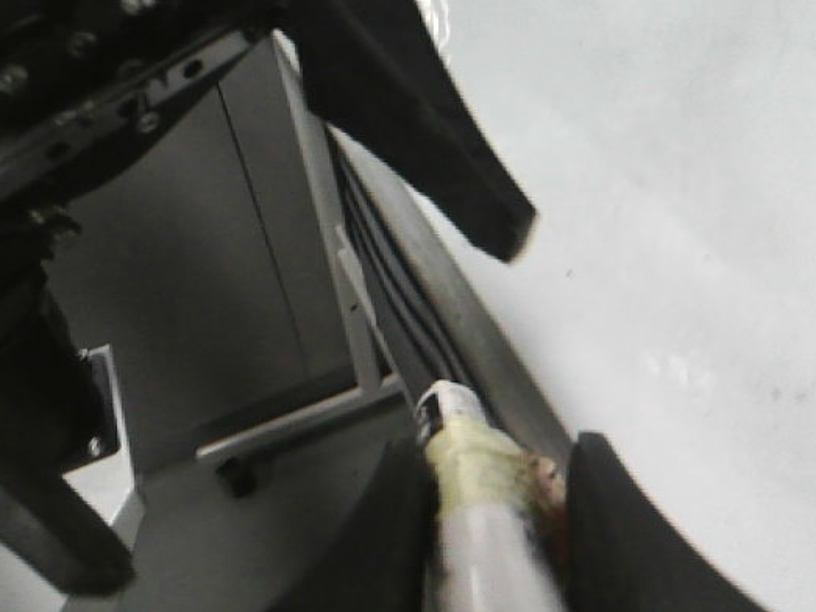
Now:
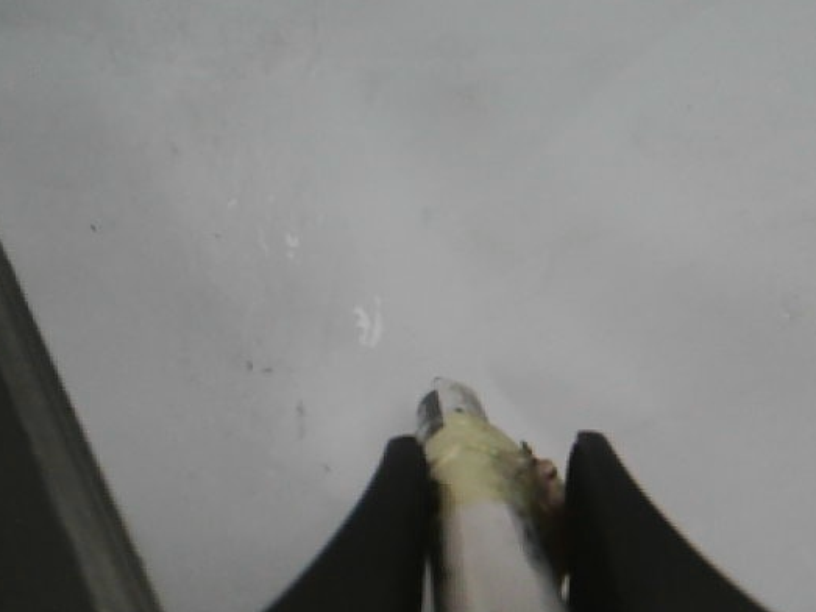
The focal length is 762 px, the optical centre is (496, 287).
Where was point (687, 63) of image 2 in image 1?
out of view
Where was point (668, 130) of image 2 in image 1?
out of view
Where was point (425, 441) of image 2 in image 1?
on the gripper
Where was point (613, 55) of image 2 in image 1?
out of view
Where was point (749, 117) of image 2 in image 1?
out of view
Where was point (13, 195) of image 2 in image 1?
[485, 257]
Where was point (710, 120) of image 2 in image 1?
out of view
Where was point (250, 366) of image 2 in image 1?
[777, 393]
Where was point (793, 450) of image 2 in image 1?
out of view
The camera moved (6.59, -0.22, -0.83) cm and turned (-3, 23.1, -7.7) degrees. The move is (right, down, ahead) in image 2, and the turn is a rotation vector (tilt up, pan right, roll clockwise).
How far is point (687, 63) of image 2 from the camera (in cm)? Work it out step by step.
Match in image 1: out of view, so can't triangulate
Depth by eye ≈ 26.1 cm
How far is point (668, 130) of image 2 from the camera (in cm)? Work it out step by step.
Match in image 1: out of view, so can't triangulate
Depth by eye ≈ 25.4 cm
